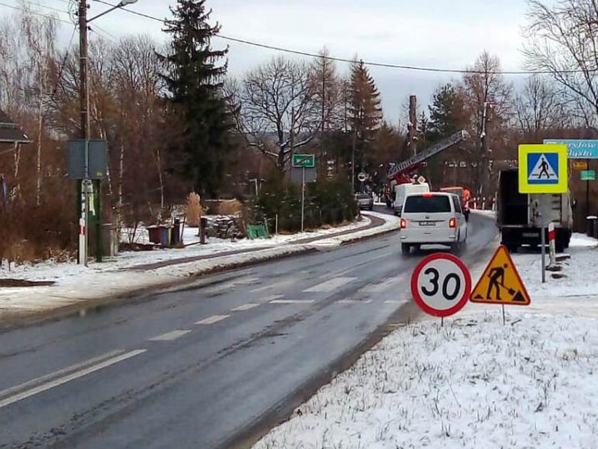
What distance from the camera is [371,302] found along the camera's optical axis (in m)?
18.0

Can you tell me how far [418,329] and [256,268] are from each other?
13776 millimetres

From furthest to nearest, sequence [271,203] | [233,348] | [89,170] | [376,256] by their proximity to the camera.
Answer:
[271,203] → [376,256] → [89,170] → [233,348]

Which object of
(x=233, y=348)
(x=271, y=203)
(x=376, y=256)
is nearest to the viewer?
(x=233, y=348)

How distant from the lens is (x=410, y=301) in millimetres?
18088

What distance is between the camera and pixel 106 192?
29.5 m

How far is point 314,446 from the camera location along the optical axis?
723cm

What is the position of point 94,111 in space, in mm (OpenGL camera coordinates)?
(-10850, 5998, -52220)

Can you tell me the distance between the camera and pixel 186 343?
13.1 m

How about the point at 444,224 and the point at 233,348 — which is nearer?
the point at 233,348

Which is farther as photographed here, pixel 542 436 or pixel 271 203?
pixel 271 203

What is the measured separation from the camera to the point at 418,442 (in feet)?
23.6

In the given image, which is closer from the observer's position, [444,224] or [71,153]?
[71,153]

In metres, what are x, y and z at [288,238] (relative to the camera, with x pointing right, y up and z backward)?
(-0.46, -0.60, -41.53)

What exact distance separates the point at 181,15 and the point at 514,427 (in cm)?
5526

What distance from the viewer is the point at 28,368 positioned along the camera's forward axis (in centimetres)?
1116

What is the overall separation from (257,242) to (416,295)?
26396mm

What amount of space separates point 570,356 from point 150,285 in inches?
493

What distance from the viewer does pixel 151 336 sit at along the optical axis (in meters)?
13.8

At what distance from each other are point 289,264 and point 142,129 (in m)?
28.4

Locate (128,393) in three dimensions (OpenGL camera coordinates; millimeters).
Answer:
(-1686, -1677, -9736)

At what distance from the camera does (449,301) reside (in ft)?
38.8

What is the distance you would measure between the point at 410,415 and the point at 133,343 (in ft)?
19.6
